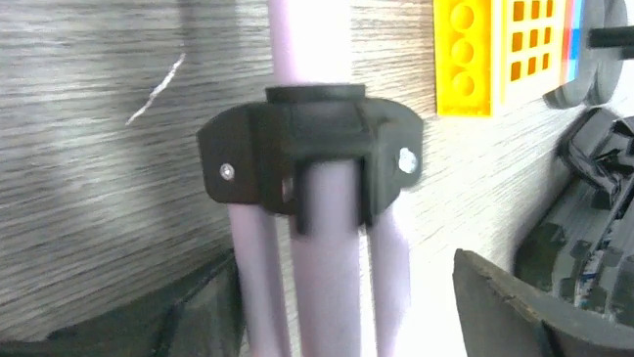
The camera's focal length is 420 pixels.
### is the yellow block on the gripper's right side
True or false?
True.

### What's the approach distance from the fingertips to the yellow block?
Approximately 109mm.

